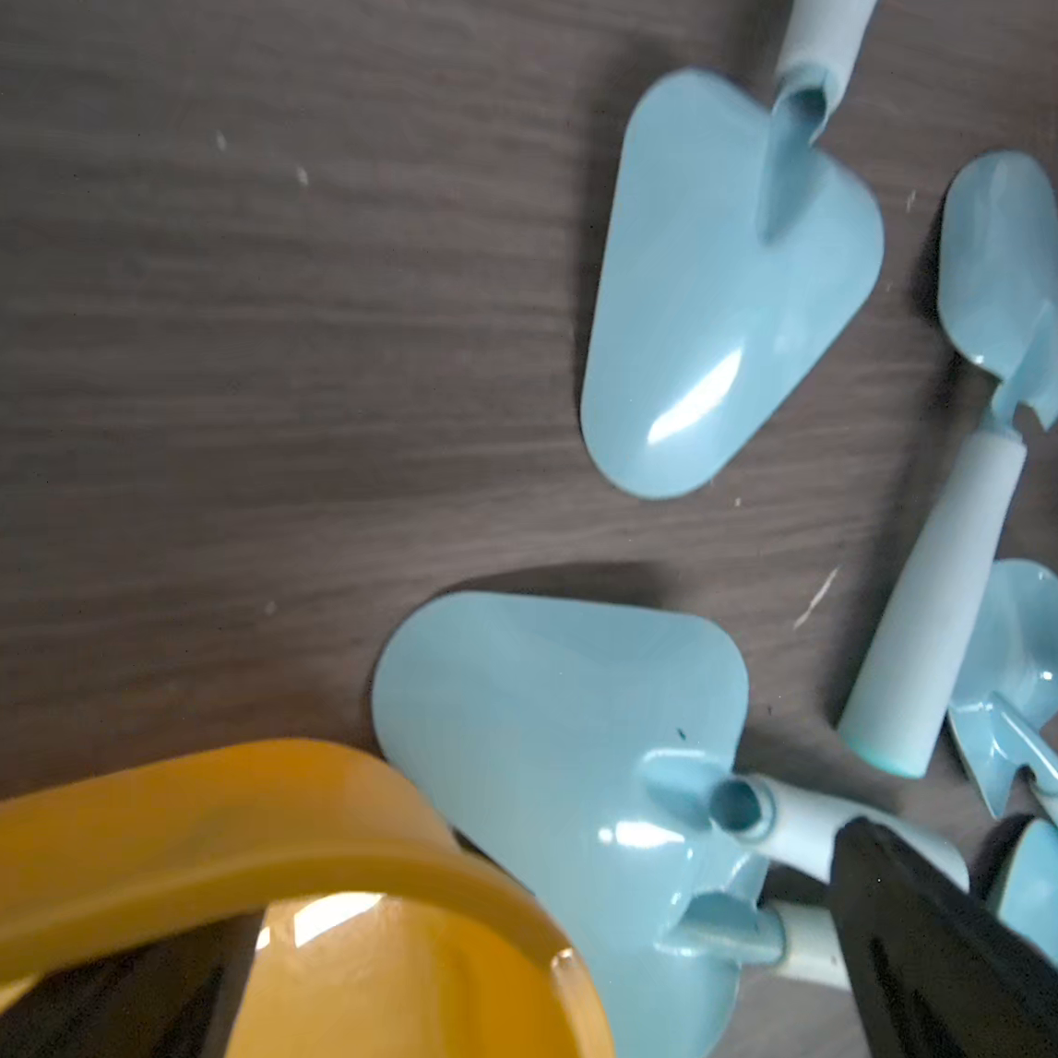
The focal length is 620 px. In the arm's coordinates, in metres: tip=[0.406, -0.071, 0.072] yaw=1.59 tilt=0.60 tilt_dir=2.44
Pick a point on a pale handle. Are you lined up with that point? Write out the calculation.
Pale handle: pixel (892, 717)
Where the gripper would land if lowered vertically: (458, 760)
Error right in the picture ≈ 0.130 m
Error up in the picture ≈ -0.008 m, ignoring height (the point only appears above the landing spot because of the viewpoint)
Picture right, in the arm's axes = (cos(yaw), sin(yaw)) = (cos(1.59), sin(1.59)) = (-0.019, 1.000)
Picture up, in the arm's axes = (-sin(yaw), cos(yaw)) = (-1.000, -0.019)
Move = error right · picture right + error up · picture up = 0.130 · (-0.019, 1.000) + (-0.008) · (-1.000, -0.019) = (0.006, 0.130) m
New position = tip + move = (0.406, -0.071) + (0.006, 0.130) = (0.412, 0.059) m
Length of the move = √(0.006² + 0.130²) = 0.130 m
Lined up (within 0.02 m)? 0.130 ≥ 0.02, so no
